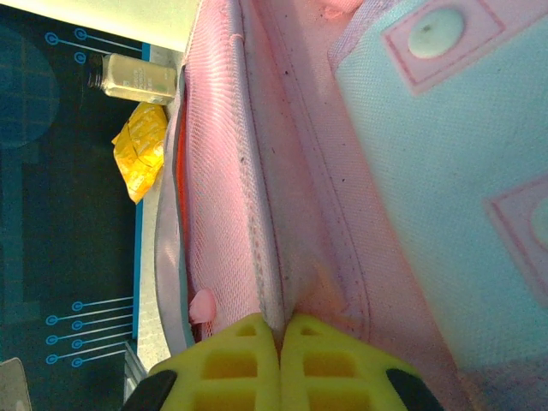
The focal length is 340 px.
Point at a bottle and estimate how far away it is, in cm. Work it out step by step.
Pixel: (137, 79)
Endpoints: (128, 98), (135, 59)
Size in the image = sqrt((135 - 128)^2 + (98 - 59)^2) = 40 px
True size: about 5.0 cm
Distance from the camera = focal length * true size / size in the image = 340 * 5.0 / 40 = 42.5 cm
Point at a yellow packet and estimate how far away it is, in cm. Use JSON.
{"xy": [144, 151], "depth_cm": 45.3}
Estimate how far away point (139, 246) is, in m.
0.634
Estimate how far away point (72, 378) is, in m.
0.620
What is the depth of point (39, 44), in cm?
51.0
